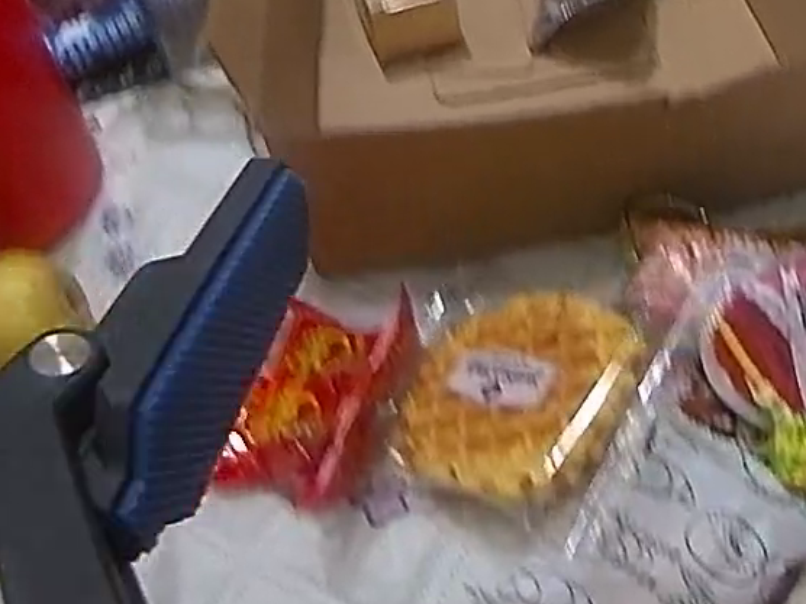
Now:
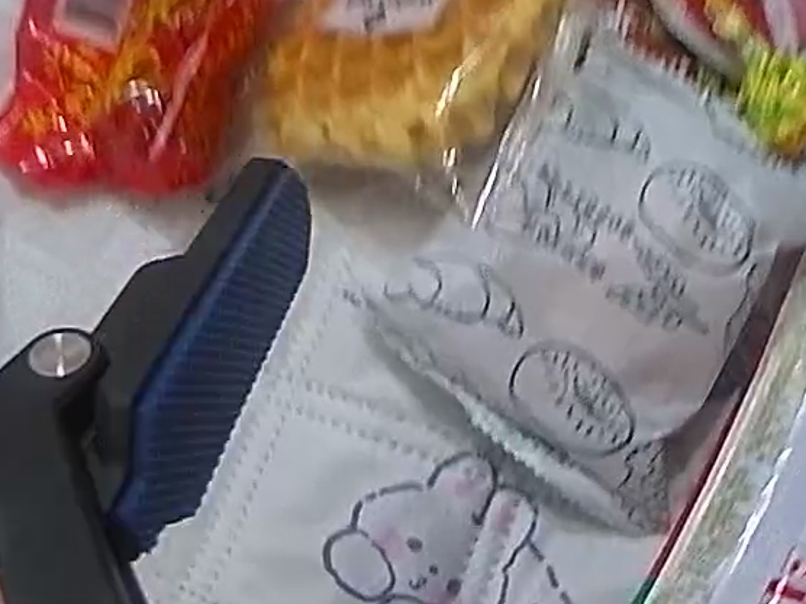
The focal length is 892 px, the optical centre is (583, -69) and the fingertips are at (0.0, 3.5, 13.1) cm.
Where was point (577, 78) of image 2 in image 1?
[645, 453]
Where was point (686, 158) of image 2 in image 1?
[721, 505]
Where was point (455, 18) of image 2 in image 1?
[554, 400]
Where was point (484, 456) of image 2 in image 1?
out of view
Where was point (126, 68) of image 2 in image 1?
[290, 408]
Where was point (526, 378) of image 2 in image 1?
out of view
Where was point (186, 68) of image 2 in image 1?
[343, 418]
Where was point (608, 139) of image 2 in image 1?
[665, 491]
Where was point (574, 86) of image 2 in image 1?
[642, 455]
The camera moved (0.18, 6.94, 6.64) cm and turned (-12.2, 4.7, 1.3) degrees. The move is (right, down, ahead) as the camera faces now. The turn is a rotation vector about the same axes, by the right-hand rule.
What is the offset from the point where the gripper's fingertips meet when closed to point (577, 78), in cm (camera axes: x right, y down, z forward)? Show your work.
Same point in image 1: (645, 453)
Lens distortion: too large to triangulate
Estimated depth ≈ 20.1 cm
Right of the camera = (x − centre x) × depth ÷ focal length = (577 − 583) × 20.1 ÷ 892 = -0.1 cm
Down from the camera = (y − centre y) × depth ÷ focal length = (78 − (-69)) × 20.1 ÷ 892 = 3.3 cm
From the fingertips = (right, down, depth) − fingertips = (-0.1, 3.3, 20.1) − (0.0, 3.5, 13.1) = (-0.1, -0.2, 7.0) cm
Between the fingers? no
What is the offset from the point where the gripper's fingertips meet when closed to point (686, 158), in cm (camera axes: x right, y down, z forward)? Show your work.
Same point in image 1: (721, 505)
Lens distortion: too large to triangulate
Estimated depth ≈ 19.2 cm
Right of the camera = (x − centre x) × depth ÷ focal length = (686 − 583) × 19.2 ÷ 892 = 2.2 cm
Down from the camera = (y − centre y) × depth ÷ focal length = (158 − (-69)) × 19.2 ÷ 892 = 4.9 cm
From the fingertips = (right, down, depth) − fingertips = (2.2, 4.9, 19.2) − (0.0, 3.5, 13.1) = (2.2, 1.4, 6.1) cm
Between the fingers? no
